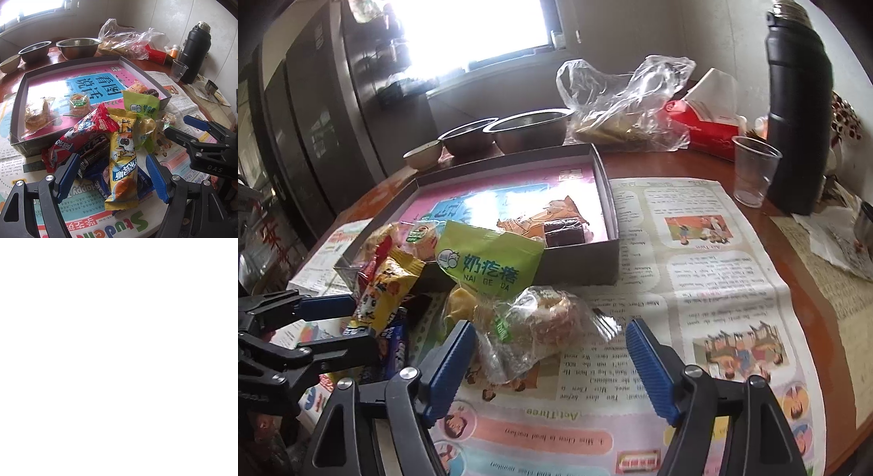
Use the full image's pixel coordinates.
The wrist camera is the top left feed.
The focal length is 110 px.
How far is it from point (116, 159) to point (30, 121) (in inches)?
5.35

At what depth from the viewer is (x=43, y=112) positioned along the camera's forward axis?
14.2cm

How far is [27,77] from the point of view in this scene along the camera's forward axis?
0.216m

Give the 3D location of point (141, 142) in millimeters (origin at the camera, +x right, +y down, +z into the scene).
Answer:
(34, 34, 161)

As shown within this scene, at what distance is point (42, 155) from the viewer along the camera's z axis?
12.6 cm

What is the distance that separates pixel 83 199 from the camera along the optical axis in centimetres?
11.1

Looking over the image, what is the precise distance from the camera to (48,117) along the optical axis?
0.152 metres

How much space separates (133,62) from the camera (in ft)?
1.367

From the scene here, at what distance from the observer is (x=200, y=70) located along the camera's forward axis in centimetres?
62.8

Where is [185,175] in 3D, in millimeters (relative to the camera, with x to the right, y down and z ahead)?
(118, 96, 153)

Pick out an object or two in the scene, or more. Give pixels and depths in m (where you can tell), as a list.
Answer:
- red packet [83,133]: 0.116 m
- plastic bag [125,44]: 0.336 m
- shallow grey box [19,102]: 0.157 m
- green packet [141,107]: 0.168 m
- yellow snack packet [123,165]: 0.104 m
- small bowl [9,63]

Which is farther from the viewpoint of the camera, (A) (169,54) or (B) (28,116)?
(A) (169,54)

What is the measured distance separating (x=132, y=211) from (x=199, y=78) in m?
0.710

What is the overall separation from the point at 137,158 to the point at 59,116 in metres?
0.145

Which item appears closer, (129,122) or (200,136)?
(129,122)

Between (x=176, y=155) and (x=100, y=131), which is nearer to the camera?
(x=100, y=131)

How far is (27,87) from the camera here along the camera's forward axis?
0.679 ft

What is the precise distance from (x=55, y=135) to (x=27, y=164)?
0.239 ft
